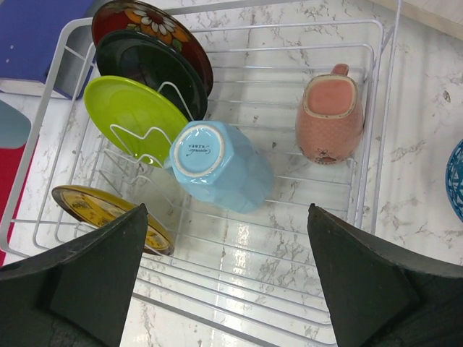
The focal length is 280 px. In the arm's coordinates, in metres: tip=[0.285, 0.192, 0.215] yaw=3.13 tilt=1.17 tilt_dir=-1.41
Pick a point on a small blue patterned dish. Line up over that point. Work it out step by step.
Small blue patterned dish: pixel (453, 176)
Where the gripper would land: (292, 233)
Gap right in the image ≈ 0.155 m
Gap up in the image ≈ 0.045 m
Image right, in the arm's axes = (cos(yaw), sin(yaw)) = (cos(3.13), sin(3.13)) = (-1.000, 0.012)
Image up, in the arm's axes = (-sin(yaw), cos(yaw)) = (-0.012, -1.000)
Move = gap right × image right + gap up × image up = 0.155 × (-1.000, 0.012) + 0.045 × (-0.012, -1.000) = (-0.156, -0.043) m
Goal = tip + move = (0.285, 0.192) + (-0.156, -0.043) = (0.129, 0.149) m
Distance to move = √((-0.156)² + (-0.043)²) = 0.162 m
Already lined up (within 0.02 m)? 0.162 ≥ 0.02, so no
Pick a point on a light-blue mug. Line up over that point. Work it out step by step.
Light-blue mug: pixel (214, 162)
Where the gripper would land: (292, 233)
Gap right in the image ≈ -0.037 m
Gap up in the image ≈ 0.052 m
Image right, in the arm's axes = (cos(yaw), sin(yaw)) = (cos(3.13), sin(3.13)) = (-1.000, 0.012)
Image up, in the arm's axes = (-sin(yaw), cos(yaw)) = (-0.012, -1.000)
Move = gap right × image right + gap up × image up = -0.037 × (-1.000, 0.012) + 0.052 × (-0.012, -1.000) = (0.036, -0.052) m
Goal = tip + move = (0.285, 0.192) + (0.036, -0.052) = (0.321, 0.140) m
Distance to move = √(0.036² + (-0.052)²) = 0.063 m
Already lined up (within 0.02 m)? 0.063 ≥ 0.02, so no
